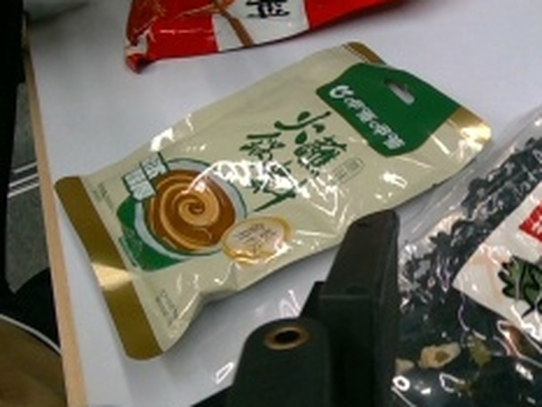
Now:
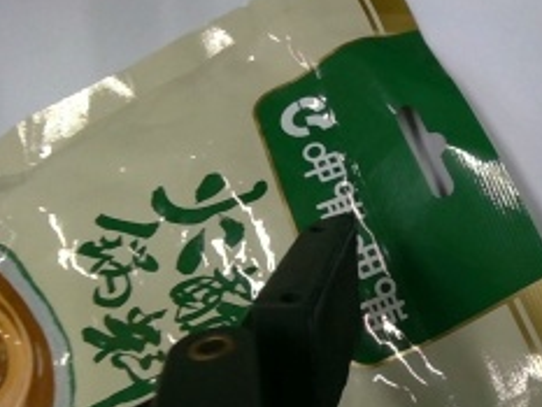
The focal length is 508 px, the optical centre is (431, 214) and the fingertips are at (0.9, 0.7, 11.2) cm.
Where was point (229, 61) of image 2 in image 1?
[297, 79]
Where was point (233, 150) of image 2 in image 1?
[310, 104]
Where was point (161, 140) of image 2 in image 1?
[272, 107]
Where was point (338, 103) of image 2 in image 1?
[355, 85]
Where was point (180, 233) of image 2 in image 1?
[293, 133]
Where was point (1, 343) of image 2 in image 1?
[197, 198]
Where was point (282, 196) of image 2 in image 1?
[339, 114]
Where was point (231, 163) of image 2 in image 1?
[310, 108]
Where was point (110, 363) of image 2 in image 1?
[262, 192]
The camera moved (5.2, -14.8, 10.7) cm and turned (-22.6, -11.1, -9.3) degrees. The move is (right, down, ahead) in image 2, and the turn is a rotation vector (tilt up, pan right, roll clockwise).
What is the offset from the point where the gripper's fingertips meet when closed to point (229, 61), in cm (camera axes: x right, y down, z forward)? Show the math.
Match in image 1: (297, 79)
Lens distortion: small
Corrected for the turn = (297, 79) rotated by (22.6, 11.1, 9.3) degrees = (428, -183)
Disparity in y = -183 - 61 = -244 px
Pixels from centre = -183 - 214 = -397 px
Depth = (focal length * move down - pixels from centre * move ahead) / disparity = (508 * (-14.8) - (-397) * 10.7) / (-244) = (-7518.4 - (-4247.9)) / (-244) = -3270.5 / (-244) = 13.4 cm
Right of the camera = (x - centre x) * depth / focal length = (229 - 431) * 13.4 / 508 = -5.3 cm
Down from the camera = (y - centre y) * depth / focal length = (61 - 214) * 13.4 / 508 = -4.0 cm
From the fingertips = (right, down, depth) - fingertips = (-5.3, -4.0, 13.4) - (0.9, 0.7, 11.2) = (-6.2, -4.7, 2.2) cm
Would the fingertips close on that exact spot? no
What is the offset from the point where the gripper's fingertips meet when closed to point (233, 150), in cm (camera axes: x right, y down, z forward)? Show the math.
Match in image 1: (310, 104)
Lens distortion: small
Corrected for the turn = (310, 104) rotated by (22.6, 11.1, 9.3) degrees = (439, -147)
Disparity in y = -147 - 150 = -297 px
Pixels from centre = -147 - 214 = -361 px
Depth = (focal length * move down - pixels from centre * move ahead) / disparity = (508 * (-14.8) - (-361) * 10.7) / (-297) = (-7518.4 - (-3862.7)) / (-297) = -3655.7 / (-297) = 12.3 cm
Right of the camera = (x - centre x) * depth / focal length = (233 - 431) * 12.3 / 508 = -4.8 cm
Down from the camera = (y - centre y) * depth / focal length = (150 - 214) * 12.3 / 508 = -1.5 cm
From the fingertips = (right, down, depth) - fingertips = (-4.8, -1.5, 12.3) - (0.9, 0.7, 11.2) = (-5.7, -2.2, 1.1) cm
Would the fingertips close on that exact spot? no
